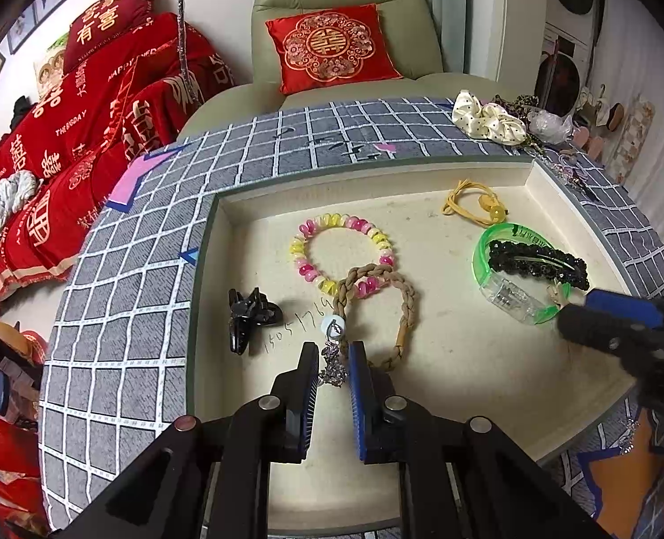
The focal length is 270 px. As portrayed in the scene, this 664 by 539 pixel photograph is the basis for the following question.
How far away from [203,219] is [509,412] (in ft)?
0.884

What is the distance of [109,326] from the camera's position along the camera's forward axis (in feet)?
0.547

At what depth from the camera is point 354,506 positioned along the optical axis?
0.306ft

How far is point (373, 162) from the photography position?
19.6 centimetres

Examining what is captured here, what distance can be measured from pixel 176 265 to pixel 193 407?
0.132 metres

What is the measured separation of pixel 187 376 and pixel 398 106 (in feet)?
1.322

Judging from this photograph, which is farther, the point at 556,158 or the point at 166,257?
the point at 556,158

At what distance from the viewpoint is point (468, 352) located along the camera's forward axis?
13.3cm

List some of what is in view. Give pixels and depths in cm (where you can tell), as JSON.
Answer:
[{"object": "cream tray", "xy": [207, 251], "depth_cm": 15.8}, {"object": "braided brown bracelet", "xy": [407, 315]}, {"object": "silver pendant", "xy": [332, 368], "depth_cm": 12.8}]

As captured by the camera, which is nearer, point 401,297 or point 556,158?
point 401,297

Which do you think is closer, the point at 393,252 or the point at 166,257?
the point at 393,252

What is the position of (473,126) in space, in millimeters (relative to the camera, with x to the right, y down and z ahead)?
(170, -175, 269)

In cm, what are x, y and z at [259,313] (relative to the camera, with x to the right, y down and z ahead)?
(-4.0, 2.4, 14.7)

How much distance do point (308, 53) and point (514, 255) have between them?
91.3cm

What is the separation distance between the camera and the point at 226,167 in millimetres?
276

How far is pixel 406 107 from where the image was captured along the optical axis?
34.0 cm

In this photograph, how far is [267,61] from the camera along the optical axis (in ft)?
2.641

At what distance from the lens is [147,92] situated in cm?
53.5
